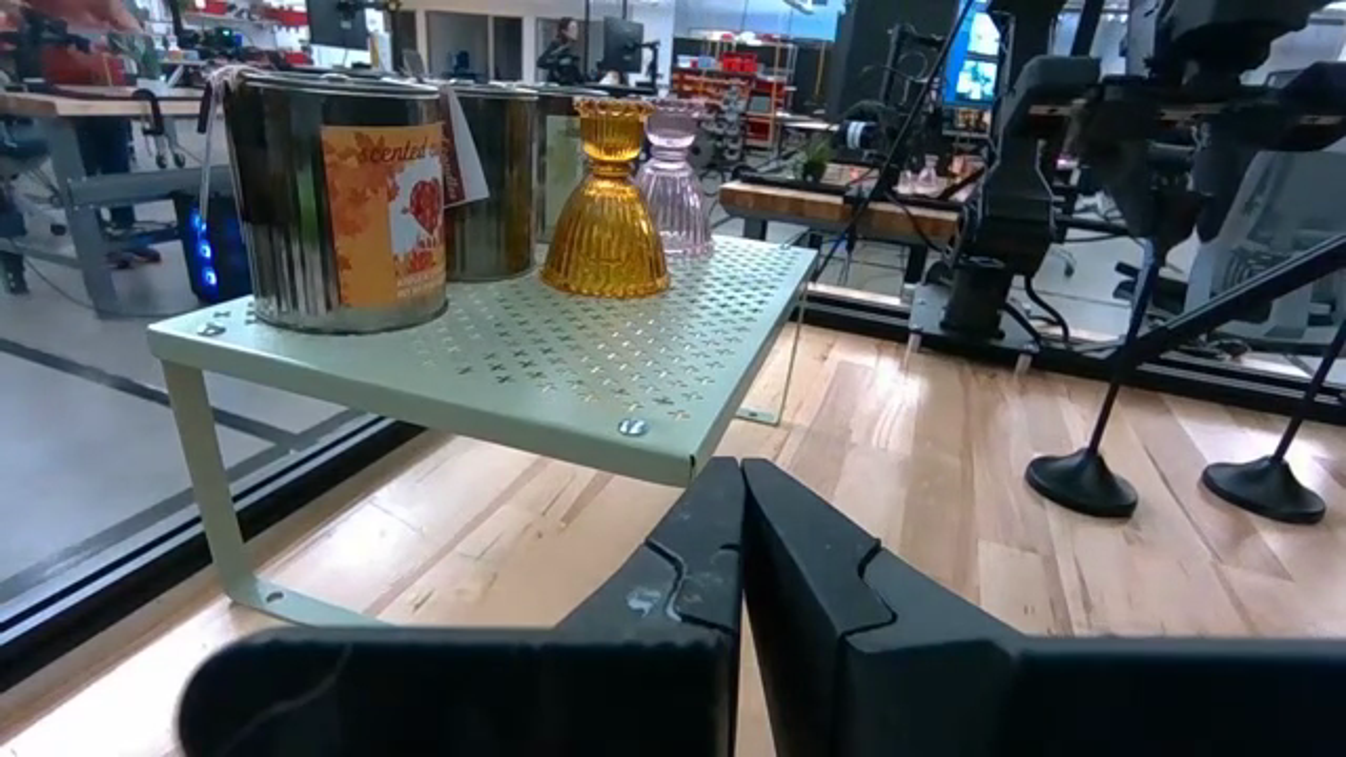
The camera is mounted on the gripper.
What is the longest dimension of the orange label at pixel (381, 158) (millimeters)?
66 mm.
how wide would u say the orange label at pixel (381, 158) is
Measure in millimeters.
44 mm.
Please identify which of the orange label at pixel (381, 158) and the black stemmed holder at pixel (1258, 486) is nearest the camera.
The orange label.
Tell me how far it is between the orange label at pixel (381, 158) and the black stemmed holder at pixel (1258, 486). Measure in millimeters.
587 mm.
